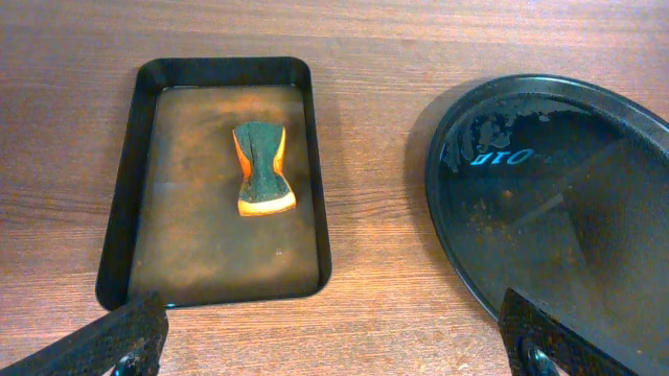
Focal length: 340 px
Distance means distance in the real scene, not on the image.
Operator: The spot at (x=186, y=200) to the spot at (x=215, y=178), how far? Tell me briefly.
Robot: Roughly 36 mm in a straight line.
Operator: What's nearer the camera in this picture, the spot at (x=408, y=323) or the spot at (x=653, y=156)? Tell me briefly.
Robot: Looks like the spot at (x=408, y=323).
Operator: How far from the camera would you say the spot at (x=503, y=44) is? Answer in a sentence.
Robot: I'd say 501 mm.
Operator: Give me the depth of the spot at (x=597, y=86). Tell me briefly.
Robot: Estimated at 442 mm.
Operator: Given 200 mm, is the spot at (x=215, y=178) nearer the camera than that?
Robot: No.
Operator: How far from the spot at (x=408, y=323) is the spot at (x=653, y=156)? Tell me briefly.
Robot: Approximately 393 mm.
